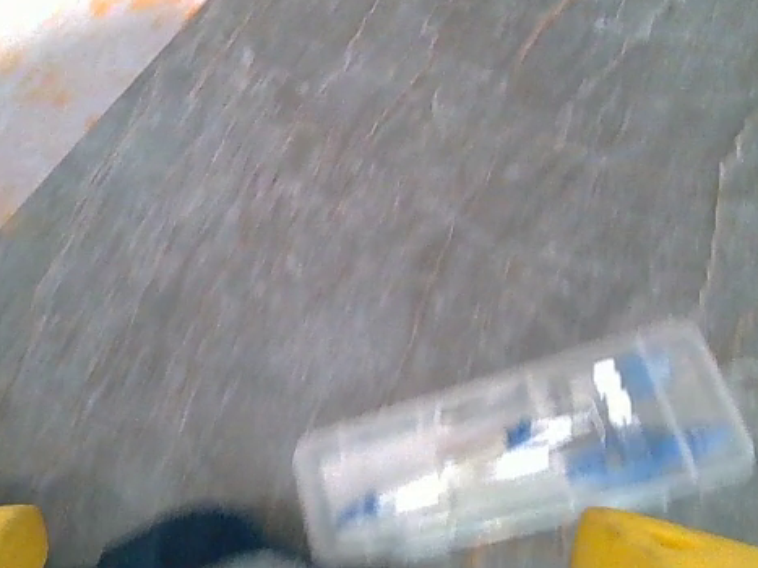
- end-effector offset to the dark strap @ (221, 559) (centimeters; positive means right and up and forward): [-3.1, -10.8, 9.3]
